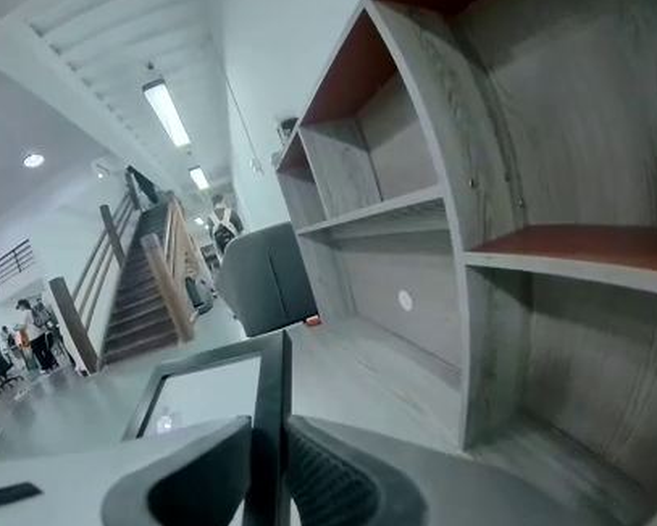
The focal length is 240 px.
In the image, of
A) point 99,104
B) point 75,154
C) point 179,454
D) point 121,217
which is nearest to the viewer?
point 179,454

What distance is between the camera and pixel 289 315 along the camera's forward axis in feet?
3.231

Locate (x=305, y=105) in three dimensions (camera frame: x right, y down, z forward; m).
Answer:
(-0.030, -0.286, 0.416)

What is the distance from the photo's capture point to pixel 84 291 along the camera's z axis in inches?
94.30

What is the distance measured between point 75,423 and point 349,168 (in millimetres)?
2524

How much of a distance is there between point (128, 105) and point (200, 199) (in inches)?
93.19

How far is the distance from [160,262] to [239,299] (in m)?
2.031

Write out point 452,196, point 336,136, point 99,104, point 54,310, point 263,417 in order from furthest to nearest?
point 54,310 → point 99,104 → point 336,136 → point 452,196 → point 263,417

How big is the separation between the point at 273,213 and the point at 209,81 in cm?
173.1

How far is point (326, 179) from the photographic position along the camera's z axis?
0.504 metres

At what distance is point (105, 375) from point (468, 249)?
11.051ft

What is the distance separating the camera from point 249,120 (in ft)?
4.856

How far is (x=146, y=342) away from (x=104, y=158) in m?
3.356

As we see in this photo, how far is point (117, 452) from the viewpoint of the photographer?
4.4 centimetres

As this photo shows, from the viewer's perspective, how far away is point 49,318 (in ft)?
6.547

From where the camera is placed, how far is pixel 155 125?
2319 mm

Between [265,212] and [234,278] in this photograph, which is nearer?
[234,278]

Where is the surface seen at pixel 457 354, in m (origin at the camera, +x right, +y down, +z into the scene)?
(0.260, 0.170, 0.453)

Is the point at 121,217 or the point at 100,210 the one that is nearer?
the point at 100,210

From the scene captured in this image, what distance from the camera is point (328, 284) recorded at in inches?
33.20

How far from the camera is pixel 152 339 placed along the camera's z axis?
2.372m

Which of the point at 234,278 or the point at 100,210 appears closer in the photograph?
the point at 234,278

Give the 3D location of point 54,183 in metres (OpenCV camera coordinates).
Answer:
(-3.822, -1.376, 2.137)
